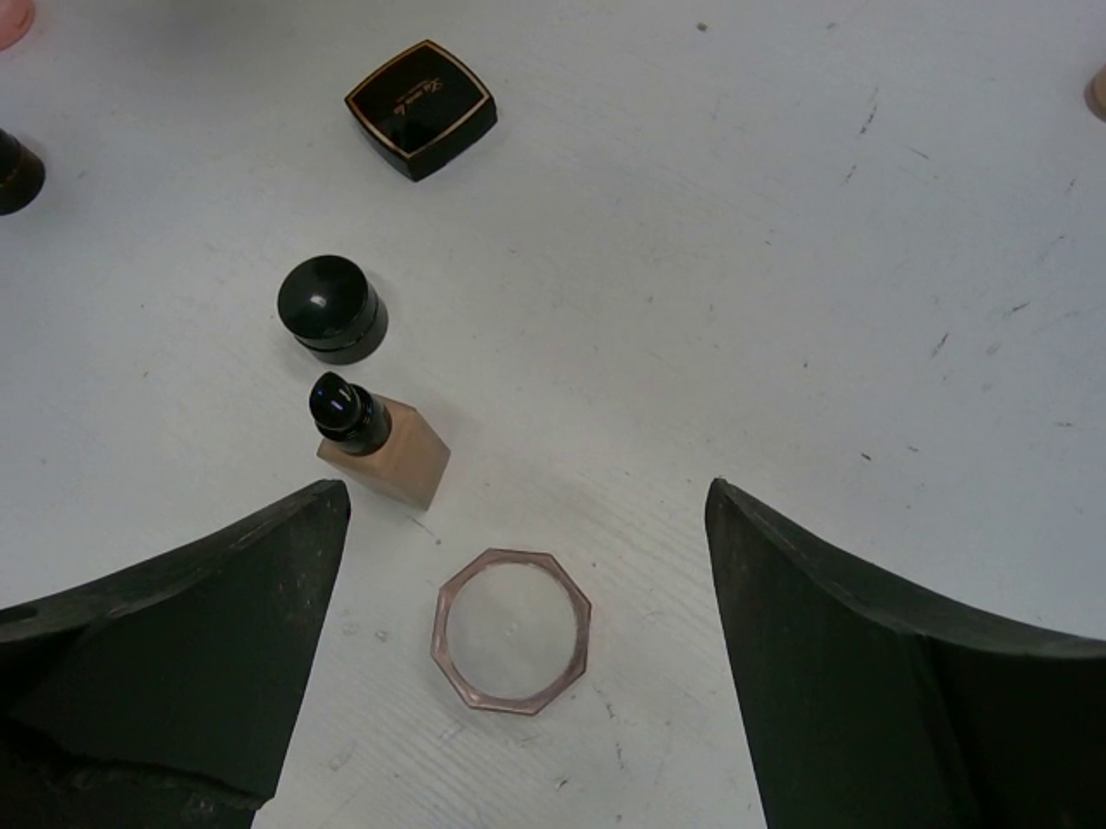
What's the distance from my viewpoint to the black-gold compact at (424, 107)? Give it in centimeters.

36.8

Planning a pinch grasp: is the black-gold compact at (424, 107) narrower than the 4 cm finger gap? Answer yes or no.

No

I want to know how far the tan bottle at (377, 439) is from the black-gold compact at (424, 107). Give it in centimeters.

21.3

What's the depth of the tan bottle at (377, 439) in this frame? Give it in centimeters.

25.3

